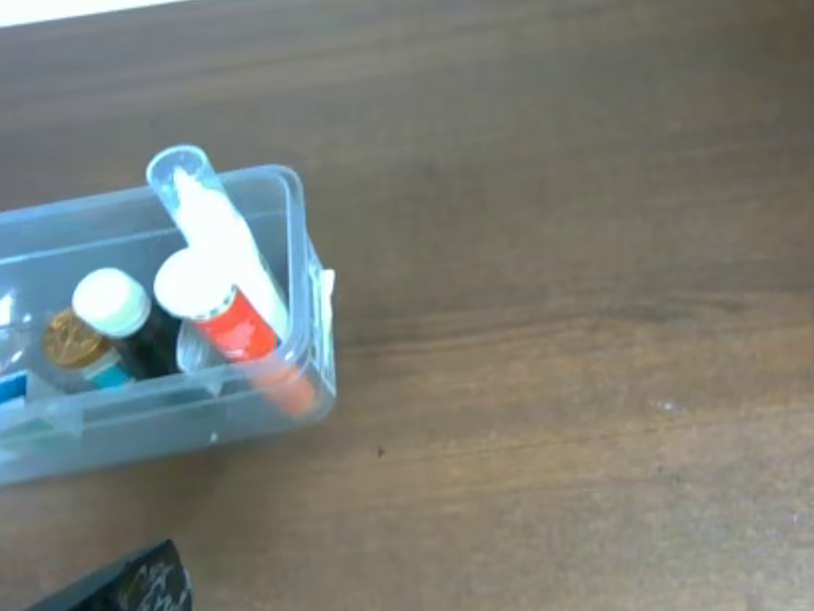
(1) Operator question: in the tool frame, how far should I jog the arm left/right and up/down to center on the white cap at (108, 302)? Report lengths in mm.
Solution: left 190 and down 43
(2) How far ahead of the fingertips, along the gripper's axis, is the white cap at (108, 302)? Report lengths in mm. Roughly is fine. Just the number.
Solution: 220
